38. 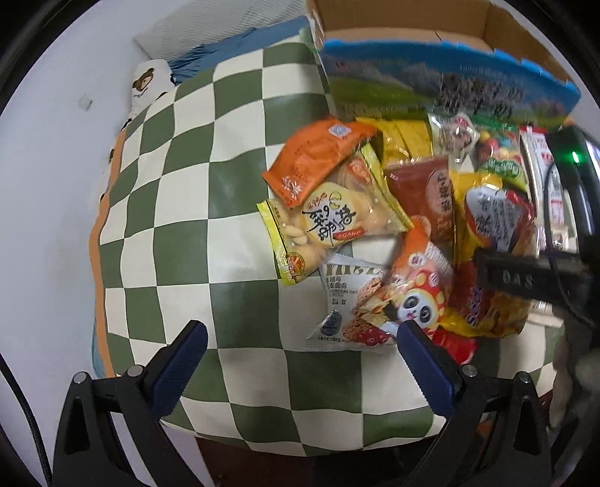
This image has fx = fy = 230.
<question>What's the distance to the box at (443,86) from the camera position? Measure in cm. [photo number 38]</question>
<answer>14.7 cm</answer>
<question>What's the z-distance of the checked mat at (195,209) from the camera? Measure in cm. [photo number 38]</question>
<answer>25.5 cm</answer>
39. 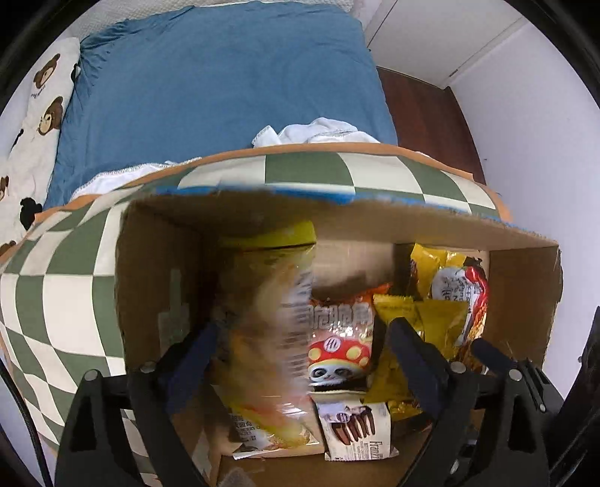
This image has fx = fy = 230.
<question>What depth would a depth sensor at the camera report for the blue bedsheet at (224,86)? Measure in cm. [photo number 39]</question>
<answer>51.1 cm</answer>
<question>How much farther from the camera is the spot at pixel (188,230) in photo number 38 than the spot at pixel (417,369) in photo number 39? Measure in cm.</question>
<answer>18.0 cm</answer>
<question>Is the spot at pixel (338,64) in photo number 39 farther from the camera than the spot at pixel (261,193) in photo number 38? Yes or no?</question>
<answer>Yes</answer>
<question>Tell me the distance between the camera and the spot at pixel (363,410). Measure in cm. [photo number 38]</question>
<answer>19.0 cm</answer>
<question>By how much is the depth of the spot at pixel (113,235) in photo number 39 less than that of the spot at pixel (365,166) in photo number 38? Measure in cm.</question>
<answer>4.9 cm</answer>
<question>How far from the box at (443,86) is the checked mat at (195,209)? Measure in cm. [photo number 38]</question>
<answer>30.5 cm</answer>
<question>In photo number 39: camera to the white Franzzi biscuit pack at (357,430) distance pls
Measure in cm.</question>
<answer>14.7 cm</answer>
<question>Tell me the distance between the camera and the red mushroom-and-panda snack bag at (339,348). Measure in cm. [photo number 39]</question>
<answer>13.7 cm</answer>
